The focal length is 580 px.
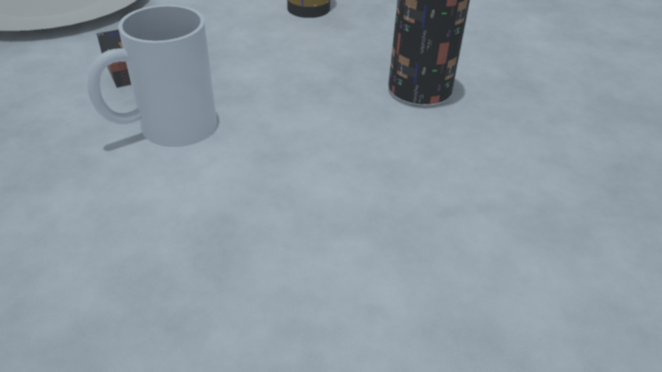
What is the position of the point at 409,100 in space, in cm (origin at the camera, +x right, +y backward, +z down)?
(7.8, -57.6, -8.5)

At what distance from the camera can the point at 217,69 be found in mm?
624

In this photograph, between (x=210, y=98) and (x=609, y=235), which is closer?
(x=609, y=235)

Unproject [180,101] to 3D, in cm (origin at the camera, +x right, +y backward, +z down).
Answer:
(-12.7, -49.3, -7.2)

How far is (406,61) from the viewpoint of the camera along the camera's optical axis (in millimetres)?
553

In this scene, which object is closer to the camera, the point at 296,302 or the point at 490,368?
the point at 490,368

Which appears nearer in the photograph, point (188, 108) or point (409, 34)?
point (188, 108)

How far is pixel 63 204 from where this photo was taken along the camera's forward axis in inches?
18.20

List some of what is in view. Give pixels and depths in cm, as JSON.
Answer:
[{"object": "mug", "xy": [162, 75], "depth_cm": 47.4}]

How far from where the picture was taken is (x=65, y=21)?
67.0cm

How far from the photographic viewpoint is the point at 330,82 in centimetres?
61.2

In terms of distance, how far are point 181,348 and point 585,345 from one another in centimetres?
26.0

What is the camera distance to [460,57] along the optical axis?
25.94 inches

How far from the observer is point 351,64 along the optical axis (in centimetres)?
64.1

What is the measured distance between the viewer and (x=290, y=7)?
726 millimetres

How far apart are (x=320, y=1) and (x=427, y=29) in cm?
23.0

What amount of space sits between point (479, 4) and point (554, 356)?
1.747 feet

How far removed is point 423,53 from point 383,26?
0.189 m
